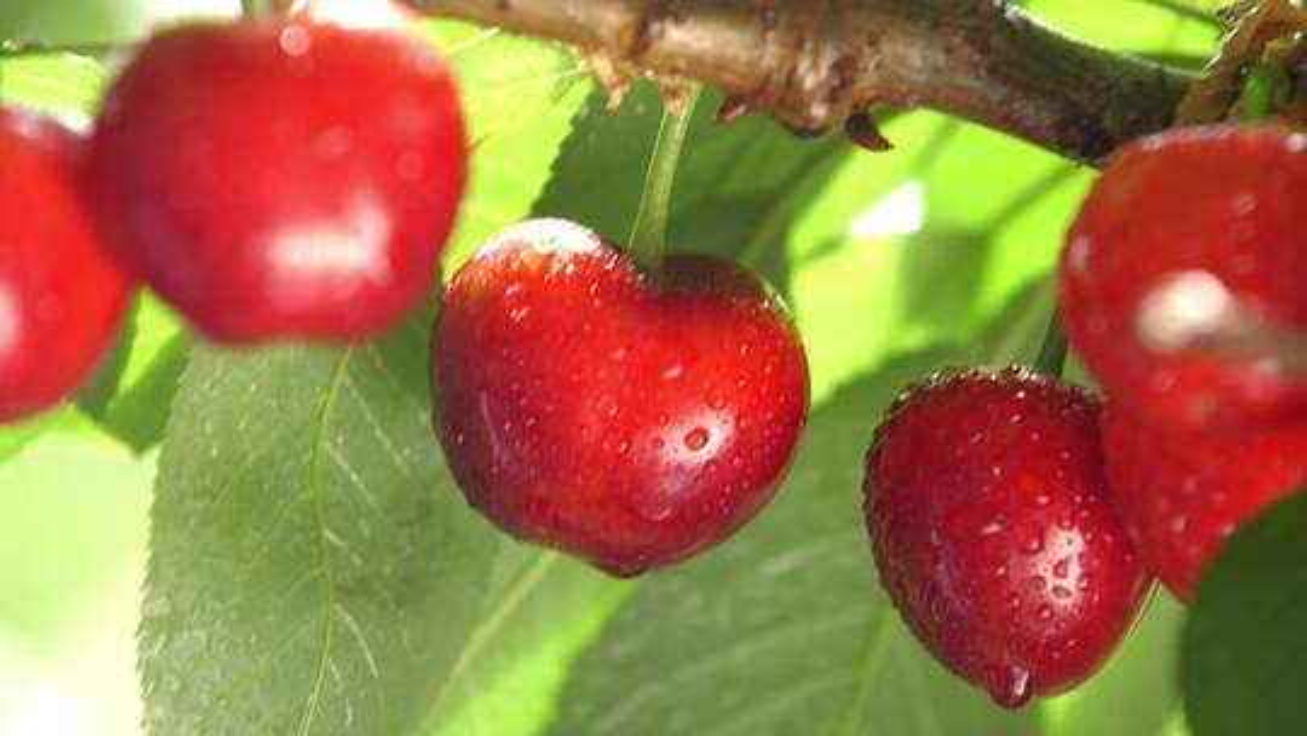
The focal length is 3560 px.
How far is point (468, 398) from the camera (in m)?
0.270
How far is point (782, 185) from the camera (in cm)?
35.8
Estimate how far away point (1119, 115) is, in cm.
26.4
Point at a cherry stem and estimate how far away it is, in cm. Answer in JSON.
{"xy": [659, 190], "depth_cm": 27.6}
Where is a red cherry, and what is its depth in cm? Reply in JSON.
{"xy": [281, 175], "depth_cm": 19.9}
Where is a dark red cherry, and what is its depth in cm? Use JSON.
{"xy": [615, 395], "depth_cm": 26.5}
